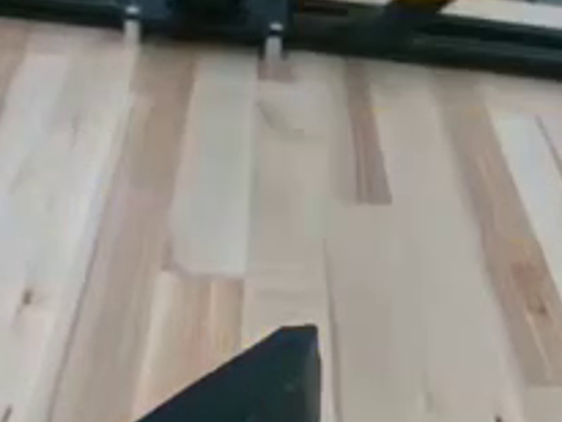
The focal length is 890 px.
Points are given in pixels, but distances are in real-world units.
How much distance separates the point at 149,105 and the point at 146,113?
0.043ft

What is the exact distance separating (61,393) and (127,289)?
0.245 feet

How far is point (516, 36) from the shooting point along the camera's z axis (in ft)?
2.485

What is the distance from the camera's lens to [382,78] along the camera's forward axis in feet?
2.295

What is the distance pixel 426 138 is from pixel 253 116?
0.398 feet

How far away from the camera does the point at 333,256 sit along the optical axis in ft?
1.646

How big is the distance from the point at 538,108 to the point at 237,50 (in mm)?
242

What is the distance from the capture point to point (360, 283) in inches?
19.07

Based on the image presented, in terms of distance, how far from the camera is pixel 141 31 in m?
0.712

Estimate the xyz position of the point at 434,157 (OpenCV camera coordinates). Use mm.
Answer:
(107, -37, 604)

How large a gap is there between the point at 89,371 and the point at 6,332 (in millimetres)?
46

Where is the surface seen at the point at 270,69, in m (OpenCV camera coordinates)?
(-0.005, -0.108, 0.690)

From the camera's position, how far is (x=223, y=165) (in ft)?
1.872

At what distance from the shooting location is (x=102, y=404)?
401 millimetres

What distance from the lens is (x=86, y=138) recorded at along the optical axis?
0.580m

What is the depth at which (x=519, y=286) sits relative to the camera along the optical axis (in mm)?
494

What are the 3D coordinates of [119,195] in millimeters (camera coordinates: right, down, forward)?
(-89, -9, 532)

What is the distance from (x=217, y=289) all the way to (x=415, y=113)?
25.3 centimetres
